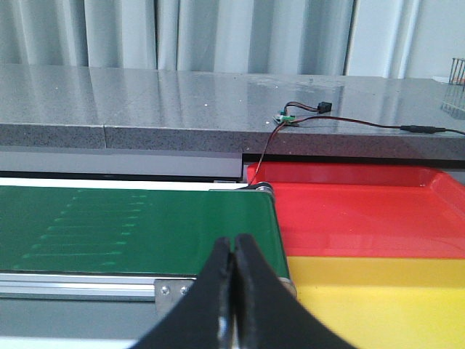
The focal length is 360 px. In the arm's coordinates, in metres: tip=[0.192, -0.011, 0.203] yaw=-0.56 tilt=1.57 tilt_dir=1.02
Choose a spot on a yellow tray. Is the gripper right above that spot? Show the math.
Yellow tray: pixel (378, 298)
Going straight down, the gripper lands: below the picture
Error right in the picture ≈ 0.144 m
Error up in the picture ≈ 0.198 m
Picture right, in the arm's axes = (cos(yaw), sin(yaw)) = (cos(-0.56), sin(-0.56)) = (0.847, -0.531)
Picture up, in the arm's axes = (-sin(yaw), cos(yaw)) = (0.531, 0.847)
Move = error right * picture right + error up * picture up = 0.144 * (0.847, -0.531) + 0.198 * (0.531, 0.847) = (0.227, 0.091) m
Target = tip + move = (0.192, -0.011) + (0.227, 0.091) = (0.419, 0.080) m
Length of the move = sqrt(0.227^2 + 0.091^2) = 0.245 m
Lined up (within 0.02 m)? 0.245 >= 0.02, so no
